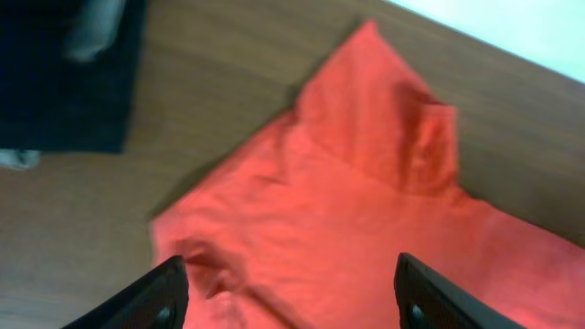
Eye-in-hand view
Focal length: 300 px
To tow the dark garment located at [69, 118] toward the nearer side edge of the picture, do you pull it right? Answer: no
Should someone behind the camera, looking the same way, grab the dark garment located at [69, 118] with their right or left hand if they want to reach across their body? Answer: right
